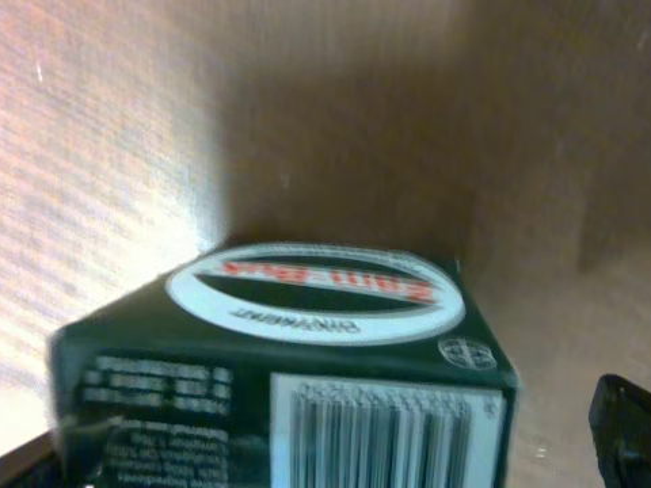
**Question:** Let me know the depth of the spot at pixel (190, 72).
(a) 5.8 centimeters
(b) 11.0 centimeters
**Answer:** b

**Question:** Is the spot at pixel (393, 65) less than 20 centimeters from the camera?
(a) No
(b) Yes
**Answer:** b

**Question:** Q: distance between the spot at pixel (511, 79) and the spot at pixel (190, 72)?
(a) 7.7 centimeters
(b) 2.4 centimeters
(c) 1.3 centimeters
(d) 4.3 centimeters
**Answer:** a

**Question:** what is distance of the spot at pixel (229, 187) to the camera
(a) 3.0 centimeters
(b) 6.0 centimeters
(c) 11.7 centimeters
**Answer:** c

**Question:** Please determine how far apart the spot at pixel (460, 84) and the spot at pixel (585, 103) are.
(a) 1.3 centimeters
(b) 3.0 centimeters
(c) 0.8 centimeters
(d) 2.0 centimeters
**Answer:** b

